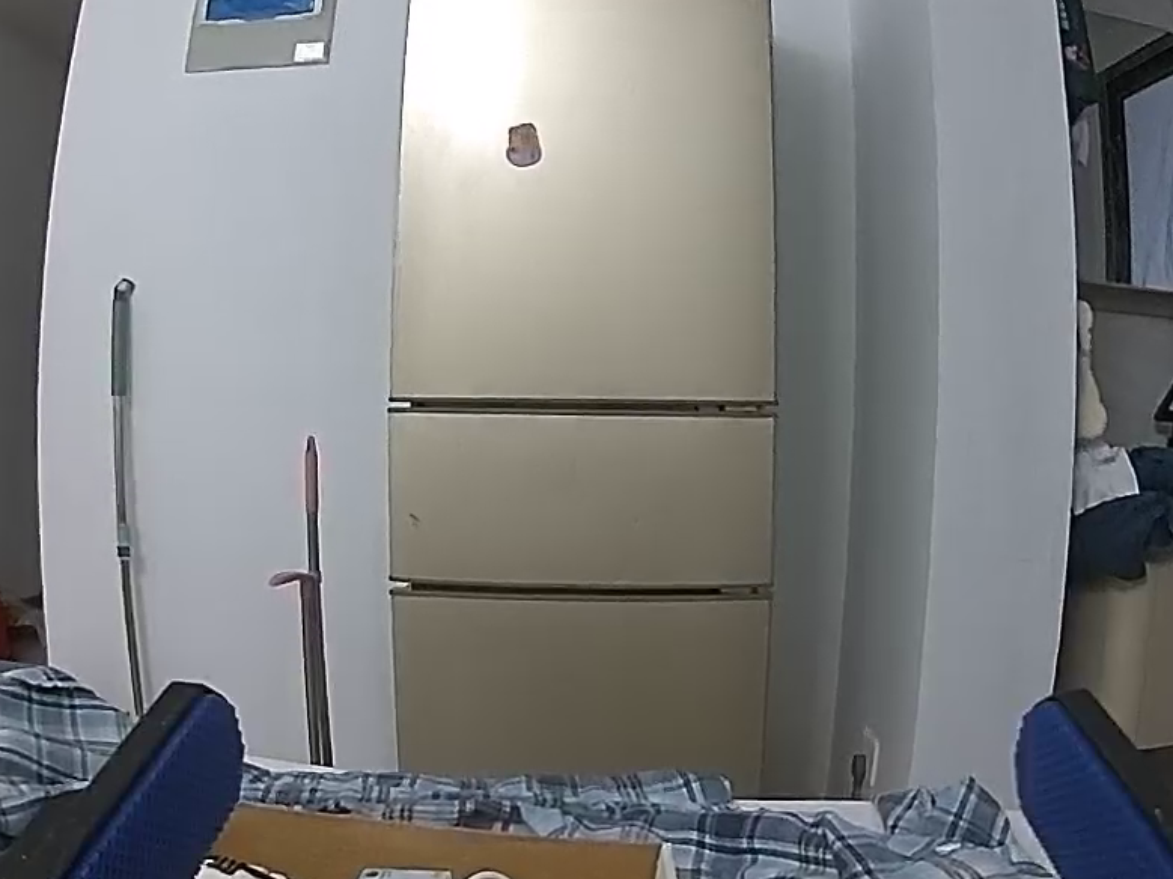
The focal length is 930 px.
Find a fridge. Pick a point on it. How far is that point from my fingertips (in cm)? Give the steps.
Where the fingertips would meet: at (629, 681), depth: about 12.9 cm
Fridge: at (588, 103), depth: about 122.9 cm
Ahead = object depth - fingertip depth = 122.9 - 12.9 = 110.0 cm
Right of the fingertips: about -4.7 cm
Down from the fingertips: about -48.3 cm
Straight-line distance = sqrt(ahead^2 + right^2 + down^2) = sqrt(110.0^2 + (-4.7)^2 + (-48.3)^2) = 120.2 cm
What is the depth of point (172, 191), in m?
1.724
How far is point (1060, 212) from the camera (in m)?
1.322
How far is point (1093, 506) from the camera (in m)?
1.345
